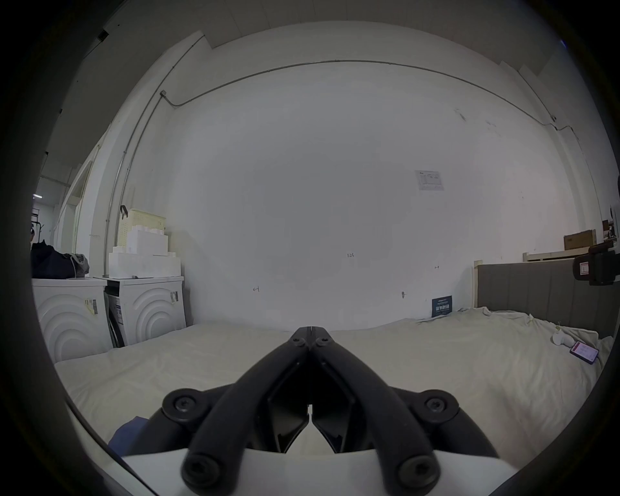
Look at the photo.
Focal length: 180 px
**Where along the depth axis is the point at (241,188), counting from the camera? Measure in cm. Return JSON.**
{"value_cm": 130.1}

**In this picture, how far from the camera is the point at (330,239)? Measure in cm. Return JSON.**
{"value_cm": 117.7}

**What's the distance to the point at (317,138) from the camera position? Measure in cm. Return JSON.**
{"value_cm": 126.3}

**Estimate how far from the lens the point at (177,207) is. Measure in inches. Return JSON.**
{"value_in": 54.7}

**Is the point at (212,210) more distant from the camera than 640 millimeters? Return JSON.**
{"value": true}

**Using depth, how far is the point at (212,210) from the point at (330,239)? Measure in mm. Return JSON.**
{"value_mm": 965}

